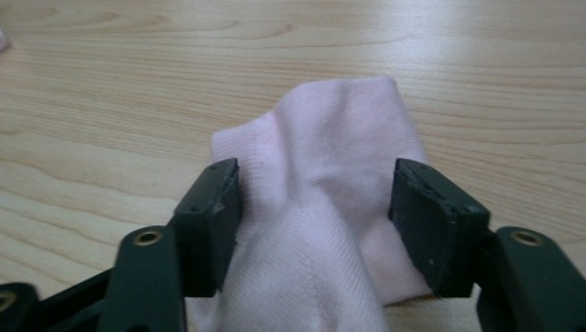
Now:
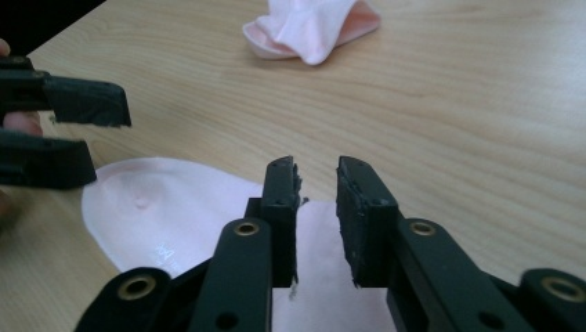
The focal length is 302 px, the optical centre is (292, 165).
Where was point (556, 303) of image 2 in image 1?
on the gripper
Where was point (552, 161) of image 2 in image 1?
[105, 193]
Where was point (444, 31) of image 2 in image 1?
[74, 46]
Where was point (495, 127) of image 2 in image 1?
[72, 162]
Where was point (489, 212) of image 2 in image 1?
[21, 273]
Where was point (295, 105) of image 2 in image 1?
out of view
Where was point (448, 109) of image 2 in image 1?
[36, 146]
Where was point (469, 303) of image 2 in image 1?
on the gripper
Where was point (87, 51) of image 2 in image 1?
out of view
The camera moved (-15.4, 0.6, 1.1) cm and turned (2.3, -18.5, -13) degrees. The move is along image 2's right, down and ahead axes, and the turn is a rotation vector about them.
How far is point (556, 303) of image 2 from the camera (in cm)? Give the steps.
In image 1: it moves with the camera, so can't triangulate
Depth by eye: about 5.2 cm
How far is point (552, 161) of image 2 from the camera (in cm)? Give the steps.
In image 1: (105, 193)
Lens distortion: small
Corrected for the turn = (105, 193) rotated by (-2.3, 18.5, 13) degrees = (217, 174)
Disparity in x = 217 - 552 = -335 px
Pixels from centre = 217 - 292 = -75 px
Depth = (focal length * move right - pixels from centre * move ahead) / disparity = (302 * (-15.4) - (-75) * 1.1) / (-335) = (-4650.8 - (-82.5)) / (-335) = -4568.3 / (-335) = 13.6 cm
